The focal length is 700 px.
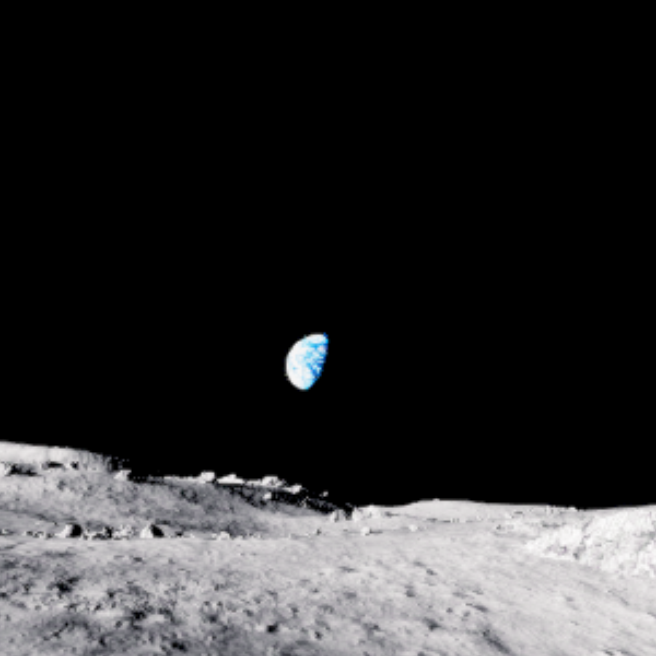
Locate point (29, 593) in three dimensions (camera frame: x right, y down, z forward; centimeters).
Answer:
(-899, 814, 2010)

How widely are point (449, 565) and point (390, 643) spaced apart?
40.0 feet

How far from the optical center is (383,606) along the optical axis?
20724 mm

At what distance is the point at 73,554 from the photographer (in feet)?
107

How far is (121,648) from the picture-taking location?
14.4 m

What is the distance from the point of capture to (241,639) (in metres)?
15.9

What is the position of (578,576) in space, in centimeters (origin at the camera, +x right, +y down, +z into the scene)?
(918, 923, 2430)

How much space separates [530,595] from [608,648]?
5.79 m

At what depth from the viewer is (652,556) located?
23365mm

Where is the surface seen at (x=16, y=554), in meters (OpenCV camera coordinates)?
(-14.45, 10.74, 31.27)

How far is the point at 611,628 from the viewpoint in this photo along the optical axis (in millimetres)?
17962

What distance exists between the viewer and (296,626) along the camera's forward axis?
17.7 metres

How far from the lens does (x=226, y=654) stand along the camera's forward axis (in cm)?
1456

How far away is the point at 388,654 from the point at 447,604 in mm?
6353

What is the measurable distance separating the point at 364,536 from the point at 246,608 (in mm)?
20183

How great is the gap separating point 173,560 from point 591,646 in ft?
65.4

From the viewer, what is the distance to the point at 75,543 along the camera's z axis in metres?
40.1
